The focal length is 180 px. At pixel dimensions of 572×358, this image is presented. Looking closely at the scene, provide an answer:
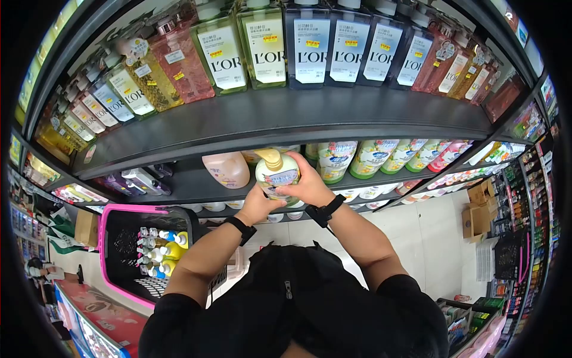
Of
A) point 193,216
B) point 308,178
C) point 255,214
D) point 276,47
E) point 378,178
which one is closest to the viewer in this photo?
point 276,47

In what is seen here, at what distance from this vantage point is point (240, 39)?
22.5cm

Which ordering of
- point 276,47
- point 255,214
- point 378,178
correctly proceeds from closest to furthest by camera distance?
1. point 276,47
2. point 255,214
3. point 378,178

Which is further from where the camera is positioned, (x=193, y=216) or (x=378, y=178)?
(x=378, y=178)

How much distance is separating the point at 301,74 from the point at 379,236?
37.1cm

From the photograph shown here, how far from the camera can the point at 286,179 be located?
37.8cm

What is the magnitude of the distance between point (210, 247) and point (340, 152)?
375 mm

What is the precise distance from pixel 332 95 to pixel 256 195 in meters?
0.30

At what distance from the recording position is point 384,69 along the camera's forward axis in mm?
287

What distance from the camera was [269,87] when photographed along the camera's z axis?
1.114 feet

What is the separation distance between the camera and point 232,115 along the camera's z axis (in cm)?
34.5

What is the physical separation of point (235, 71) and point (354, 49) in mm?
214

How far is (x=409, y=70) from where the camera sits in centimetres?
27.4

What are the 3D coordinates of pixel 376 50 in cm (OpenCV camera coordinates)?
(16.4, -22.8, 24.7)

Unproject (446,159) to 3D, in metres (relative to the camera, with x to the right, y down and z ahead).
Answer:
(0.600, -0.060, 0.490)

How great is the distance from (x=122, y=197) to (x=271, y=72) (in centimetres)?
82.3

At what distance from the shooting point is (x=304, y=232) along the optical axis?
1330 millimetres

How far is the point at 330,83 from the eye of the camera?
0.32m

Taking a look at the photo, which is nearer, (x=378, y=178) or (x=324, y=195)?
(x=324, y=195)

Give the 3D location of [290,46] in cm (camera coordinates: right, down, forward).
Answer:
(0.5, -20.7, 24.1)

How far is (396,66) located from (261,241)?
1.30 metres

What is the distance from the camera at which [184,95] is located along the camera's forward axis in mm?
321
